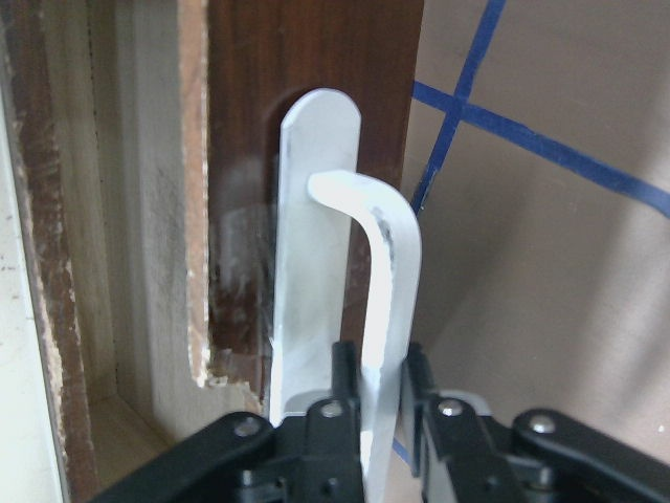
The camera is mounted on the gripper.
Input: Give me the depth of point (333, 385). Report lengths in centimetres.
Output: Point (333, 385) has a depth from the camera of 12.6 centimetres.
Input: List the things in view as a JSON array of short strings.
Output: ["white handle", "dark brown wooden panel", "black gripper fingers", "blue tape", "tan surface", "pale wooden compartment"]
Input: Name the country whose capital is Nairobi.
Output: Kenya
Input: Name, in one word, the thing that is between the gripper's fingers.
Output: Handle
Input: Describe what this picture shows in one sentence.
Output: A black gripper is closed around a white handle on a dark brown wooden panel, beside a tan surface marked with crossing strips of blue tape.
